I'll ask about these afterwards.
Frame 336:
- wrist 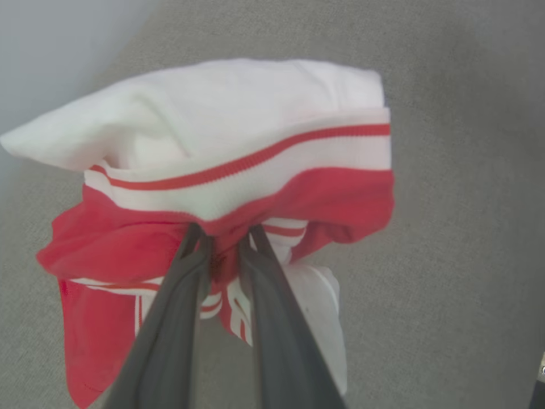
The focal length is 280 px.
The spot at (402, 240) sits twenty-four centimetres from the camera.
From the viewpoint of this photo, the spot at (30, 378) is twenty centimetres away.
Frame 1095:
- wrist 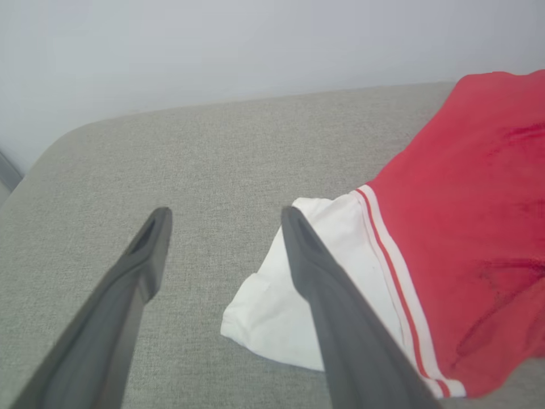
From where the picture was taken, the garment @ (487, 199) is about twenty-four centimetres away.
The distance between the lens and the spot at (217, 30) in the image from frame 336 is thirty-one centimetres.
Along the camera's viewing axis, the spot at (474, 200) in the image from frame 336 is twenty-six centimetres out.
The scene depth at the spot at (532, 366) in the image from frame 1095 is nineteen centimetres.
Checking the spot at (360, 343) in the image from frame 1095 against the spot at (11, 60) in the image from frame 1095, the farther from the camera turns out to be the spot at (11, 60) in the image from frame 1095.
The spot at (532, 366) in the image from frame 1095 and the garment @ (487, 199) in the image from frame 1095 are twelve centimetres apart.
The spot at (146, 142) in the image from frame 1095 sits thirty-six centimetres from the camera.
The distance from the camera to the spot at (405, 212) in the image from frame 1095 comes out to twenty-five centimetres.
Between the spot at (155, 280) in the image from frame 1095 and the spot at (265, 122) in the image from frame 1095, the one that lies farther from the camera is the spot at (265, 122) in the image from frame 1095.
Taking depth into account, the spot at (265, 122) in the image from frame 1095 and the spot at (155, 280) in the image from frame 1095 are thirty-two centimetres apart.
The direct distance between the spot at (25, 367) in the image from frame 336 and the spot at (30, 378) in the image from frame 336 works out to one centimetre.
